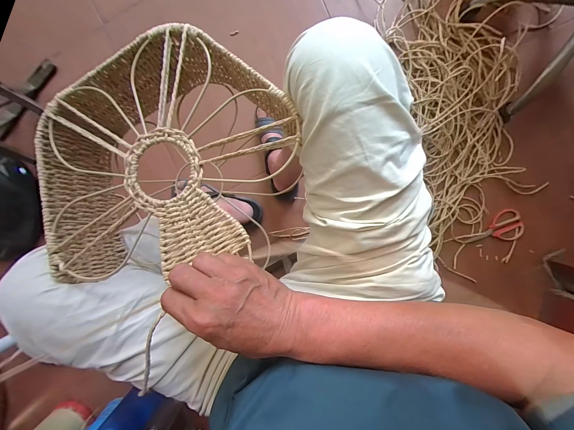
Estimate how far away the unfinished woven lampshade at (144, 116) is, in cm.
34.9
